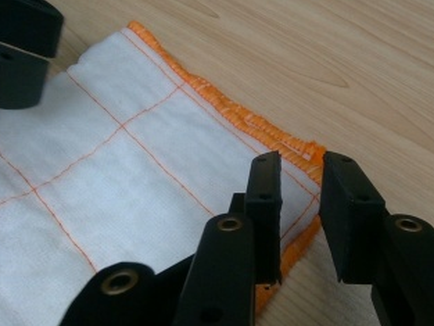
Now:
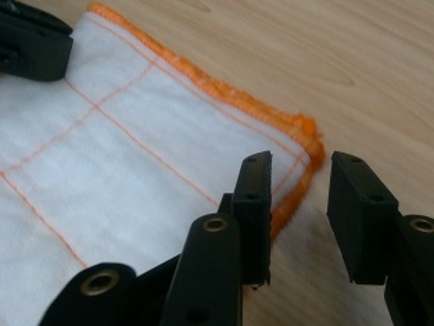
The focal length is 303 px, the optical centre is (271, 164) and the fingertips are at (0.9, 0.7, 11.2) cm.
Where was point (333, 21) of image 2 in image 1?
[331, 29]
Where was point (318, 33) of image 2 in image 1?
[317, 40]
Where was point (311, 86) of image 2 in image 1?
[310, 88]
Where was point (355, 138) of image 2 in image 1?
[348, 134]
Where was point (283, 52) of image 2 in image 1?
[285, 56]
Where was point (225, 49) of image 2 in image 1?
[232, 52]
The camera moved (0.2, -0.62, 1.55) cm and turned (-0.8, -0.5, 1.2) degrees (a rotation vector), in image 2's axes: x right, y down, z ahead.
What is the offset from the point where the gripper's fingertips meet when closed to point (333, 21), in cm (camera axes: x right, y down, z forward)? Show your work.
Match in image 1: (331, 29)
Lens distortion: small
Corrected for the turn = (331, 29) rotated by (0.8, 0.5, -1.2) degrees = (331, 22)
Shift in x = 331 - 333 = -2 px, too small to triangulate
Estimated depth ≈ 17.9 cm
Right of the camera = (x - centre x) × depth / focal length = (333 - 271) × 17.9 / 303 = 3.7 cm
Down from the camera = (y - centre y) × depth / focal length = (21 - 164) × 17.9 / 303 = -8.4 cm
Offset = (right, down, depth) - fingertips = (3.7, -8.4, 17.9) - (0.9, 0.7, 11.2) = (2.8, -9.1, 6.7) cm
Between the fingers? no
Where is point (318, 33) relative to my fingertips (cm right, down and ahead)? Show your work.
Match in image 1: (317, 40)
Lens distortion: small
Corrected for the turn = (317, 40) rotated by (0.8, 0.5, -1.2) degrees = (317, 34)
Shift in x = 317 - 318 = -1 px, too small to triangulate
Estimated depth ≈ 17.4 cm
Right of the camera = (x - centre x) × depth / focal length = (318 - 271) × 17.4 / 303 = 2.7 cm
Down from the camera = (y - centre y) × depth / focal length = (33 - 164) × 17.4 / 303 = -7.5 cm
Offset = (right, down, depth) - fingertips = (2.7, -7.5, 17.4) - (0.9, 0.7, 11.2) = (1.8, -8.2, 6.2) cm
Between the fingers? no
